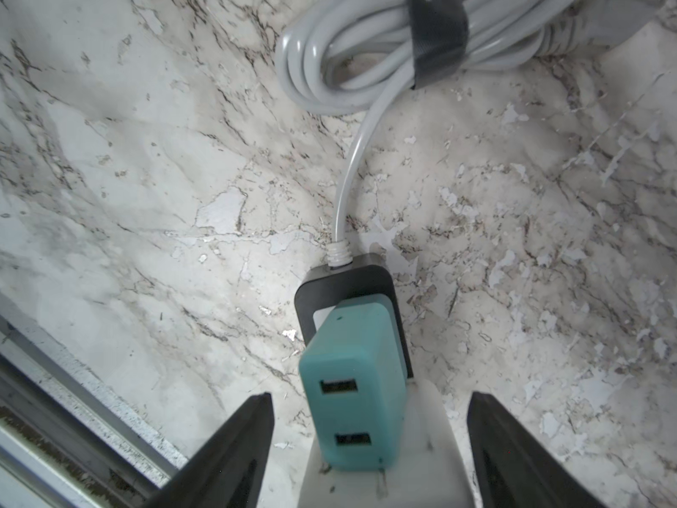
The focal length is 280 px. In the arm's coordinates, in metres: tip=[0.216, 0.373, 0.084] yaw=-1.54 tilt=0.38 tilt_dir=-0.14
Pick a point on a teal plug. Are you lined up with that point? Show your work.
Teal plug: at (353, 362)
Spot straight below the gripper: (364, 414)
Offset right in the image ≈ -0.004 m
Offset up in the image ≈ 0.021 m
Image right, in the arm's axes = (cos(yaw), sin(yaw)) = (cos(-1.54), sin(-1.54)) = (0.031, -1.000)
Image up, in the arm's axes = (-sin(yaw), cos(yaw)) = (1.000, 0.031)
Move = offset right · image right + offset up · image up = -0.004 · (0.031, -1.000) + 0.021 · (1.000, 0.031) = (0.021, 0.005) m
Goal = tip + move = (0.216, 0.373) + (0.021, 0.005) = (0.237, 0.378) m
Length of the move = √(0.021² + 0.005²) = 0.022 m
Lined up (within 0.02 m)? 0.022 ≥ 0.02, so no
